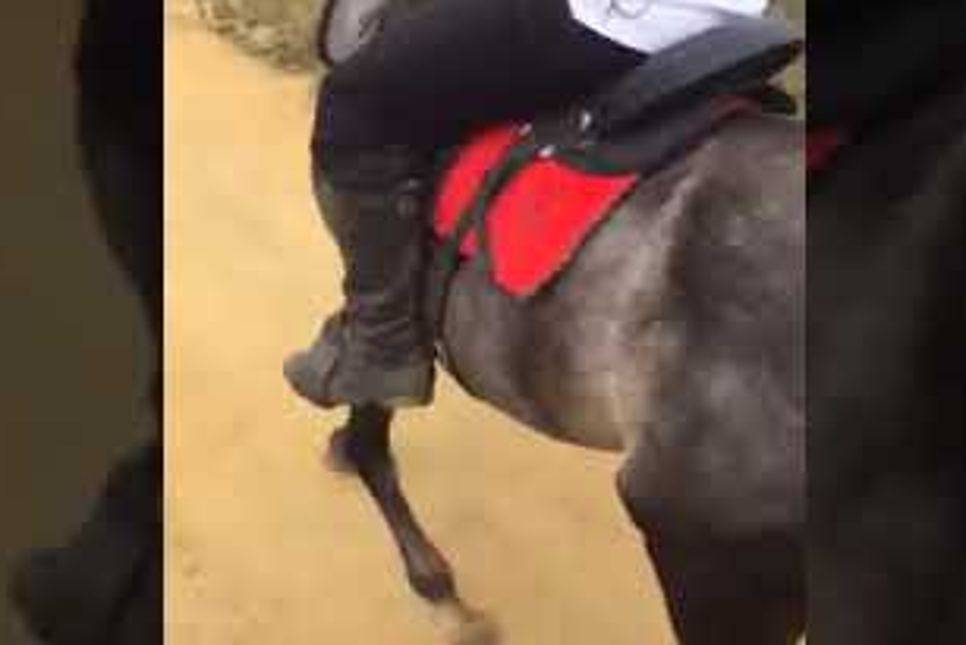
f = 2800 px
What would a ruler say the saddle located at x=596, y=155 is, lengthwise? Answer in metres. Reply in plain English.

It measures roughly 0.71 m.

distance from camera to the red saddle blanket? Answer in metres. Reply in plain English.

Looks like 4.66 m.

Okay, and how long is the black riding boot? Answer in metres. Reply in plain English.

Roughly 0.40 m at its longest.

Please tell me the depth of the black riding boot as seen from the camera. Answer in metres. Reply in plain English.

It's 4.67 m away.

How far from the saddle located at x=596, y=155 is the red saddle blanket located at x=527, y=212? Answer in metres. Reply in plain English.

Approximately 0.15 m.

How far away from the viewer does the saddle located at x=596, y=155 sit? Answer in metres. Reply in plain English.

It's roughly 4.64 m from the lens.

